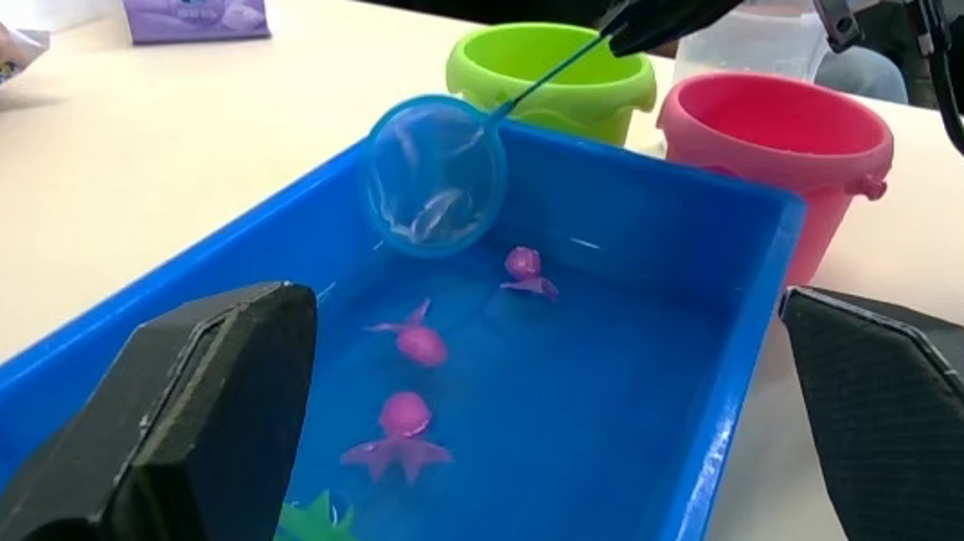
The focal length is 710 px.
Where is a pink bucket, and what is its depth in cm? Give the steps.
Pixel: (783, 128)
Edge pixels: (712, 72), (845, 213)
Size in the image = sqrt((845 - 712)^2 + (213 - 72)^2) = 194 px
Physical size ≈ 9.1 cm
Distance from the camera = focal length * physical size / size in the image = 710 * 9.1 / 194 = 33.3 cm
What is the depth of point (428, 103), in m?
0.322
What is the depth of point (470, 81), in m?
0.335
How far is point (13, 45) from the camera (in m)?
0.484
